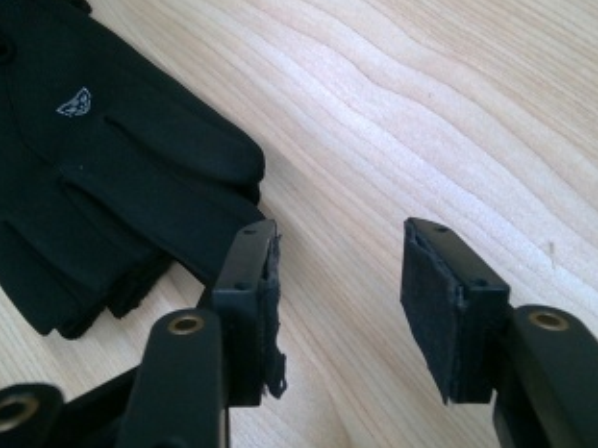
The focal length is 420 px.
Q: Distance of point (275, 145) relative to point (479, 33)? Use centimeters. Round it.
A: Just about 10 cm.
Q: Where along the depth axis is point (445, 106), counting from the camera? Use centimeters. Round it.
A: I'd estimate 17 cm.
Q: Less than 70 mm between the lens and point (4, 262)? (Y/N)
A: N
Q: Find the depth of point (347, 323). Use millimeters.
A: Estimated at 152 mm.
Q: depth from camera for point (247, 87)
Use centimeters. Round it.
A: Looks like 19 cm.
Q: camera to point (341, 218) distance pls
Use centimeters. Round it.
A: Estimated at 16 cm.
